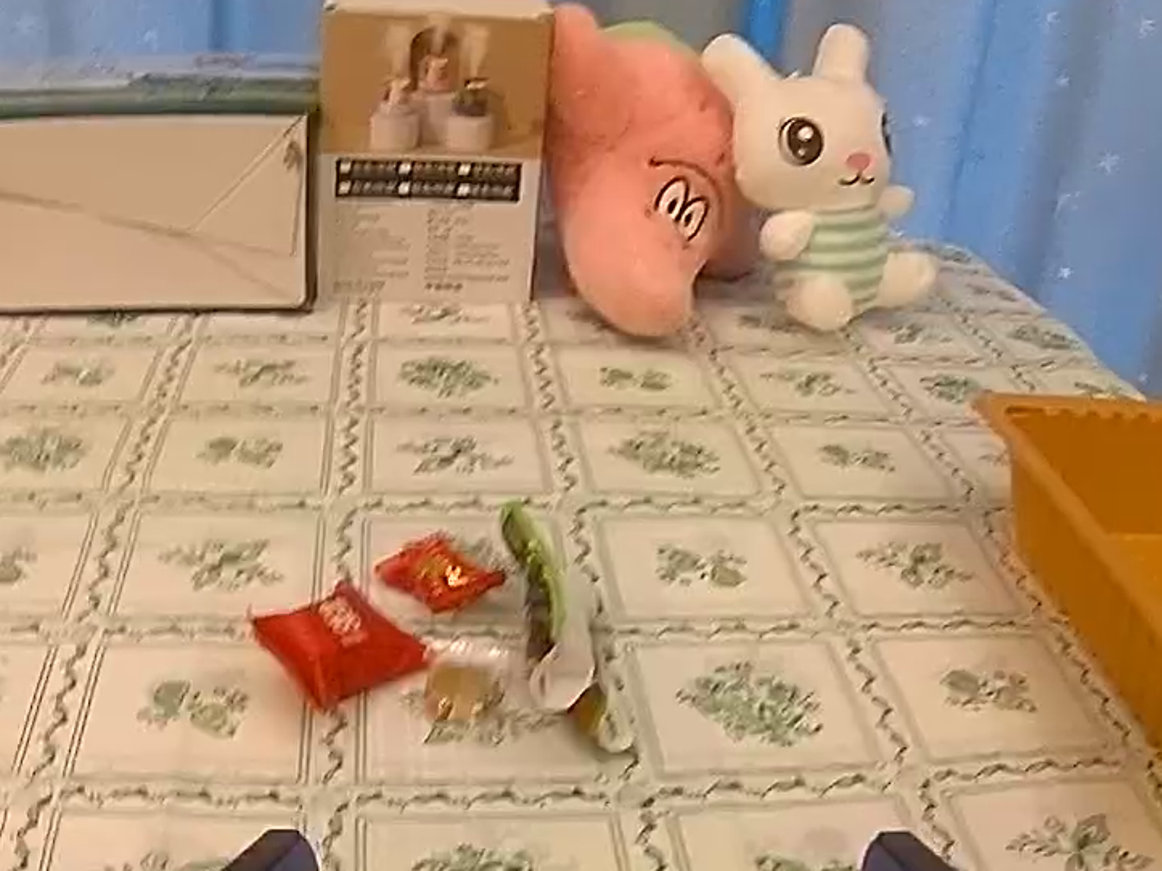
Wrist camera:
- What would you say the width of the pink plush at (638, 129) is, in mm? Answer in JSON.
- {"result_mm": 114}
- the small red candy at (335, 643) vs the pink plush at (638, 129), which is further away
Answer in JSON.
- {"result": "pink plush"}
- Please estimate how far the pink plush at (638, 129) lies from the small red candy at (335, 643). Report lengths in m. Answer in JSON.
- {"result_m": 0.425}
